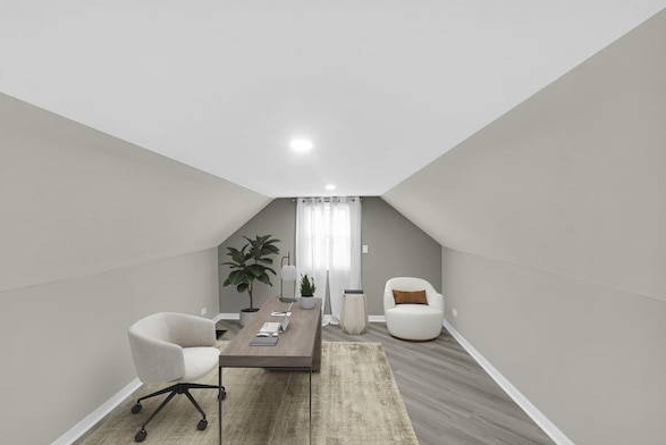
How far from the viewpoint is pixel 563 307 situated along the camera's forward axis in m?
2.67

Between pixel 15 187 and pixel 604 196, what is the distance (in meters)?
2.54

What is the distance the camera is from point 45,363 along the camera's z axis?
2.37 m

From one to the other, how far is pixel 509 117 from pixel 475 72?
1.34ft

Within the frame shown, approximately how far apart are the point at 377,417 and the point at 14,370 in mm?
2657

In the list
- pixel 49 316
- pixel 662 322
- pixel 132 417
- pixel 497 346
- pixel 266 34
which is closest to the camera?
pixel 266 34

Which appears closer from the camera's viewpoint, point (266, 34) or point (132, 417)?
point (266, 34)

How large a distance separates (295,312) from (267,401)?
2.85 feet

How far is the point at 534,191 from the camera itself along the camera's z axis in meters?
1.89

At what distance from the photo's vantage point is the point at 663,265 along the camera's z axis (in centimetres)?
133

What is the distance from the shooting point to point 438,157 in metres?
2.29

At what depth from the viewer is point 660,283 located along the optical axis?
1.41 meters

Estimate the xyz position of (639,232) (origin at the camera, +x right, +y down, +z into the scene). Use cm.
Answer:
(117, 4, 137)

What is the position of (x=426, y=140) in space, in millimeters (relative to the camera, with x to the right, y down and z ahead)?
(516, -458, 1953)

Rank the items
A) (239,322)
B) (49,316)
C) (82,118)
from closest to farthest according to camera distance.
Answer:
(82,118) → (49,316) → (239,322)

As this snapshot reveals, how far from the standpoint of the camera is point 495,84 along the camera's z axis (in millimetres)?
1173

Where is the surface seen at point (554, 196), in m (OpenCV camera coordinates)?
(1.10, -0.13, 1.76)

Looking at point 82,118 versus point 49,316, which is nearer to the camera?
point 82,118

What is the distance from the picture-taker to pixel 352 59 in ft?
3.59

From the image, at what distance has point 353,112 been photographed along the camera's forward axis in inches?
62.5

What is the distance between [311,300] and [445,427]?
171 cm

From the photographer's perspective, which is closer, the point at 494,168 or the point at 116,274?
the point at 494,168

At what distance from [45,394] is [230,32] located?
2.84m
